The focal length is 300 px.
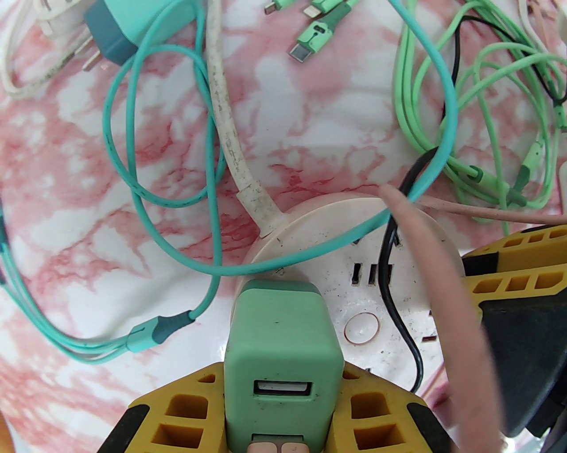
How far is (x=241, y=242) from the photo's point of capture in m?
0.132

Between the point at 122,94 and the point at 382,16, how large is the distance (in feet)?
0.436

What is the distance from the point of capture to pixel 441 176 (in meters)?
0.125

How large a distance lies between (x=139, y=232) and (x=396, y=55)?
0.149 m

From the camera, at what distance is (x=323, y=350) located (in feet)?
0.185

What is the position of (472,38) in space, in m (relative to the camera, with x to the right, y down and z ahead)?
(0.111, -0.107, 0.110)

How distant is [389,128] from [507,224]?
0.286 feet

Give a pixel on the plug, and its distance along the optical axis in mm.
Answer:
(283, 349), 56 mm

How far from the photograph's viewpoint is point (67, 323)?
143 mm

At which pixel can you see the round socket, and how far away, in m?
(310,225), 0.100 m

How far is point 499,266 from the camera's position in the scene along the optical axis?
0.095 metres

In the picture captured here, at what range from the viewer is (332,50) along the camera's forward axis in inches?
4.56

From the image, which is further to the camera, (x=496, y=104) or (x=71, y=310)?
(x=71, y=310)

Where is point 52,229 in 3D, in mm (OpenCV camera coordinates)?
(-126, 1, 132)

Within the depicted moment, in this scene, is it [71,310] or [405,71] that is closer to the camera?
[405,71]

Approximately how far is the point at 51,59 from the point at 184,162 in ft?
0.392

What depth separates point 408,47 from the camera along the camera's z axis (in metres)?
0.111

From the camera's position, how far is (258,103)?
0.121m
